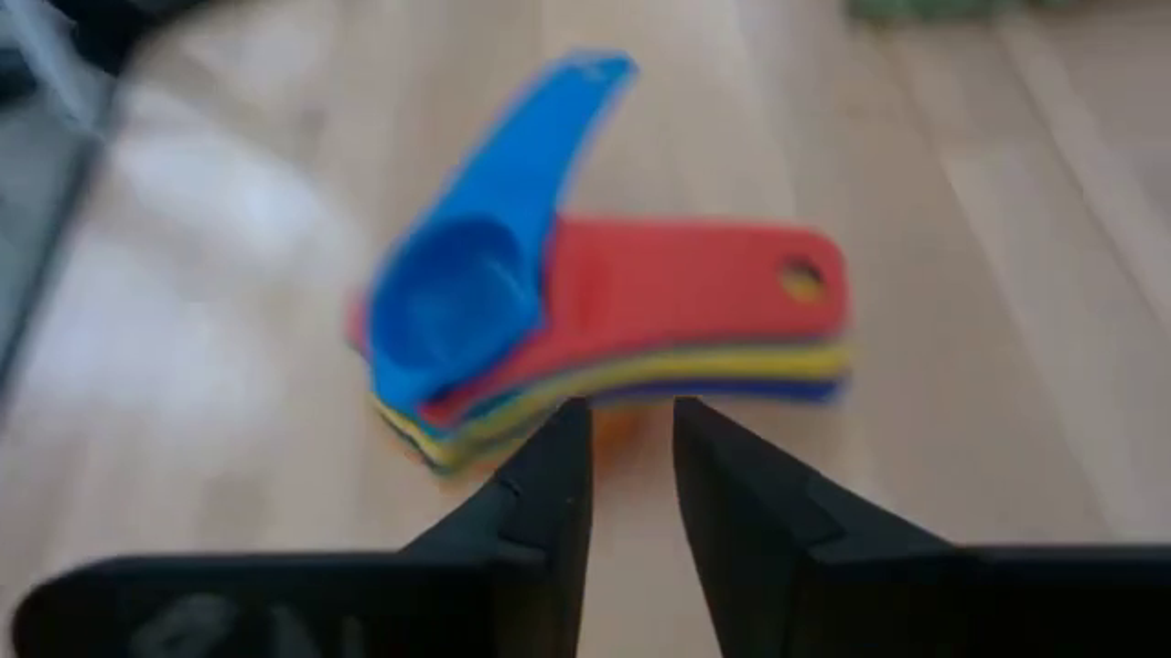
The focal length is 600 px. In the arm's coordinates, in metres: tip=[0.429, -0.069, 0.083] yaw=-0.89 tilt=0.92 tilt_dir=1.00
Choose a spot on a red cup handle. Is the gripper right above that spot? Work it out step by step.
Red cup handle: pixel (705, 282)
Going straight down, the gripper lands at: (729, 517)
Error right in the picture: about 0.011 m (measured parallel to the ground, though from here the point appears left of the landing spot)
Error up in the picture: about 0.045 m
Picture right, in the arm's axes = (cos(yaw), sin(yaw)) = (cos(-0.89), sin(-0.89)) = (0.629, -0.777)
Picture up, in the arm's axes = (-sin(yaw), cos(yaw)) = (0.777, 0.629)
Move = error right * picture right + error up * picture up = 0.011 * (0.629, -0.777) + 0.045 * (0.777, 0.629) = (0.042, 0.020) m
Target = tip + move = (0.429, -0.069) + (0.042, 0.020) = (0.471, -0.049) m
Length of the move = sqrt(0.042^2 + 0.020^2) = 0.047 m
Lined up (within 0.02 m)? 0.047 >= 0.02, so no
